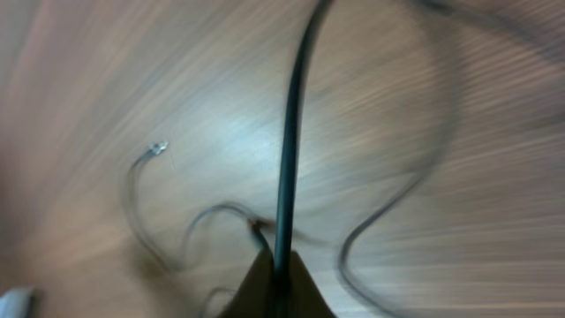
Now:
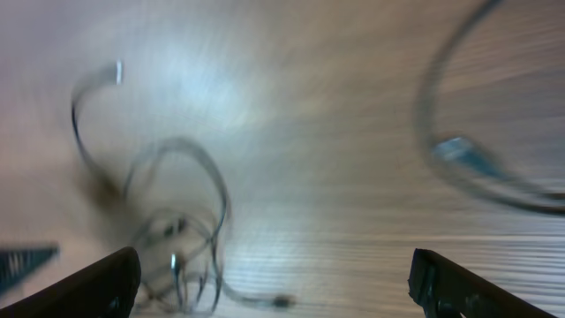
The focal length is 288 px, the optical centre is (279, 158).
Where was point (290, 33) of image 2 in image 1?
[321, 63]
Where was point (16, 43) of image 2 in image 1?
[78, 137]
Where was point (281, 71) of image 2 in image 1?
[319, 108]
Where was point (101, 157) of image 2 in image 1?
[152, 233]
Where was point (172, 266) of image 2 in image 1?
out of view
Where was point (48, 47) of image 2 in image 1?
[101, 134]
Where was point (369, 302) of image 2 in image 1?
out of view
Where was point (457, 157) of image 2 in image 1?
out of view
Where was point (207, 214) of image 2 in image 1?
hidden
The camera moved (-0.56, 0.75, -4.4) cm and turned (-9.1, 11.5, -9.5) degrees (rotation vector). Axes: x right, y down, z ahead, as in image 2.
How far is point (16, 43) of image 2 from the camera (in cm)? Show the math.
Same point in image 1: (78, 137)
Lens distortion: small
Corrected for the turn = (78, 137) rotated by (9.1, -11.5, 9.5) degrees = (-22, 35)
Disparity in x = -22 - 16 = -38 px
Pixels from centre = -22 - 279 = -301 px
Depth = (focal length · move right - pixels from centre · move ahead) / disparity = (288 · (-0.56) - (-301) · (-4.4)) / (-38) = (-161.28 - 1324.4) / (-38) = -1485.68 / (-38) = 39.1 cm
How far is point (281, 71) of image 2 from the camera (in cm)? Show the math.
Same point in image 1: (319, 108)
Lens distortion: small
Corrected for the turn = (319, 108) rotated by (9.1, -11.5, 9.5) degrees = (273, 63)
Disparity in x = 273 - 281 = -8 px, too small to triangulate
Depth by eye ≈ 25.8 cm
